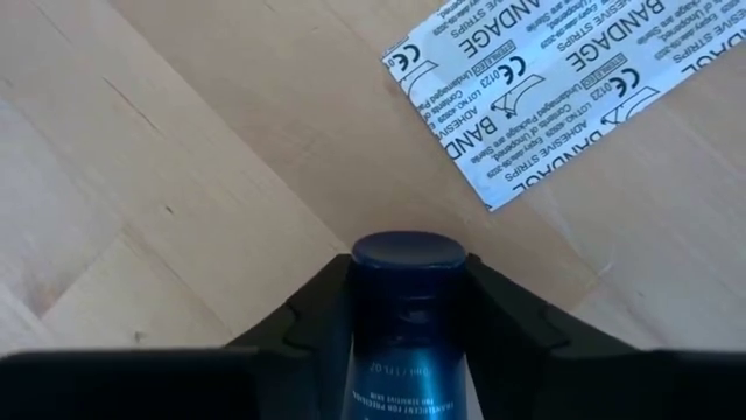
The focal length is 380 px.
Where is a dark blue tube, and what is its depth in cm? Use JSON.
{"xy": [405, 378], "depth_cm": 8.5}
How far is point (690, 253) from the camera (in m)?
0.105
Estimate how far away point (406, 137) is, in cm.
11.1
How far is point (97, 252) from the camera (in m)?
0.125
